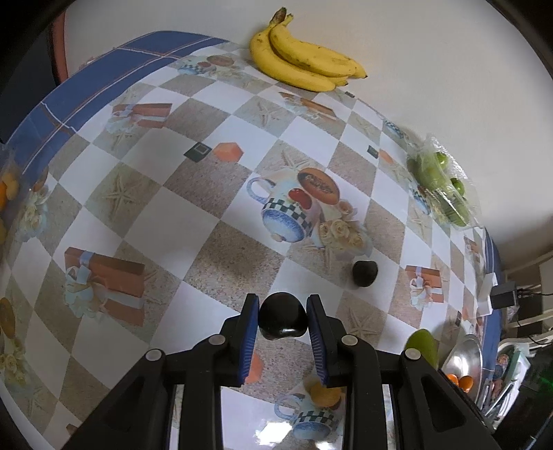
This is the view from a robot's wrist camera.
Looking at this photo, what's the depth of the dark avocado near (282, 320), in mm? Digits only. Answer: 105
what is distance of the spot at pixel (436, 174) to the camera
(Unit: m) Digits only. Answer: 0.271
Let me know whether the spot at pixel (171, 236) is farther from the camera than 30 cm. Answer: no
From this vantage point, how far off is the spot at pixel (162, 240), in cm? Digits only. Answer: 15.8
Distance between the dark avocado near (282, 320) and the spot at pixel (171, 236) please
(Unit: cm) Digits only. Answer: 11.7
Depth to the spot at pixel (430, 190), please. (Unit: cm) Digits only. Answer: 29.7
